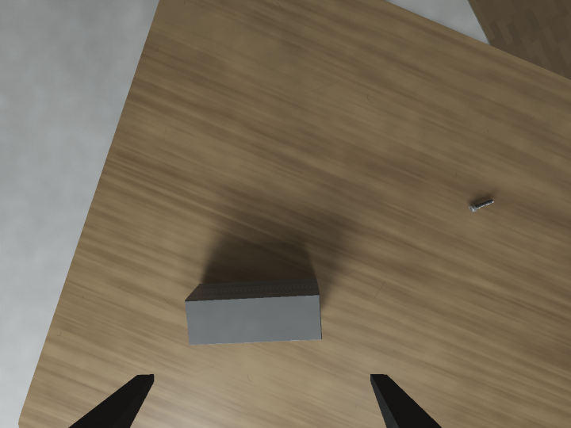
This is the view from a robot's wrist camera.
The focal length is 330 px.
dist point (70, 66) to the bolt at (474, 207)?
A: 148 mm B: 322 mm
B

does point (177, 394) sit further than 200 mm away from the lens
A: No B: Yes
B

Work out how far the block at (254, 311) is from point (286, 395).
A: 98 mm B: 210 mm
A

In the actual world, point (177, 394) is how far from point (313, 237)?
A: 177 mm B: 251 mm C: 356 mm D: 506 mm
A

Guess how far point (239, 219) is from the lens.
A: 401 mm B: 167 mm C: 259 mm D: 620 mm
C

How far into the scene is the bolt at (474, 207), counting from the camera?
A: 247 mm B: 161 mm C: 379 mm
A

